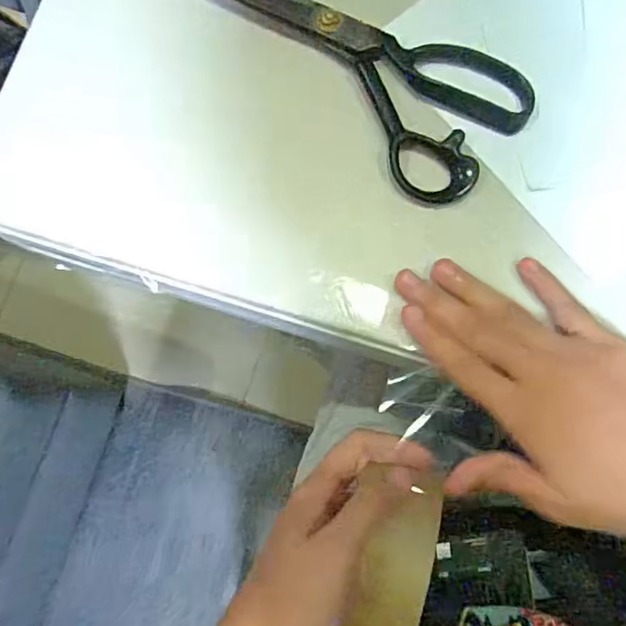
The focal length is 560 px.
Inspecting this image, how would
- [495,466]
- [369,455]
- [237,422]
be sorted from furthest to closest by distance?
[237,422]
[369,455]
[495,466]

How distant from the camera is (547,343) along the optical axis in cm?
29.0

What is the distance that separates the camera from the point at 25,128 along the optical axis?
0.361 meters

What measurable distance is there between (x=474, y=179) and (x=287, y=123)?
12.6 cm

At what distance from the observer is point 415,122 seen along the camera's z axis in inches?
13.03

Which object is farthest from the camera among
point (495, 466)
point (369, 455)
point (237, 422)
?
point (237, 422)

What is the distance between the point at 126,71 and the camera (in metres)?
0.365

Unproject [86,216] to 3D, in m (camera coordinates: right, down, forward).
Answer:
(-0.144, -0.062, 0.365)

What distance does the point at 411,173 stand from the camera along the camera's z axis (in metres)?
0.331

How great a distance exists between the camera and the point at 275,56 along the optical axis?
0.353m

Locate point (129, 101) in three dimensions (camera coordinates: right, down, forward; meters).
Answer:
(-0.120, -0.139, 0.370)

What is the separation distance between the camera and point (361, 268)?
0.340m

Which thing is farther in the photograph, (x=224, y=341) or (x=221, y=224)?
(x=224, y=341)

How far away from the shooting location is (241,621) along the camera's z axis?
0.264 m

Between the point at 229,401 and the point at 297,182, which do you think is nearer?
the point at 297,182

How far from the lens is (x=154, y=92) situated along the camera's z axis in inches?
14.52

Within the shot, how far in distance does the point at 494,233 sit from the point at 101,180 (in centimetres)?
25.4

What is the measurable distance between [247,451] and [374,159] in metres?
0.831

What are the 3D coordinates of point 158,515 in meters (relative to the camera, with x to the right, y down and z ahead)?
(-0.278, 0.366, 1.048)

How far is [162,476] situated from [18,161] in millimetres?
803

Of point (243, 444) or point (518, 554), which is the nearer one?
point (518, 554)

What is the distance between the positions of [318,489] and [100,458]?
80.7 centimetres

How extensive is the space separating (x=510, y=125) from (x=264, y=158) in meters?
0.158
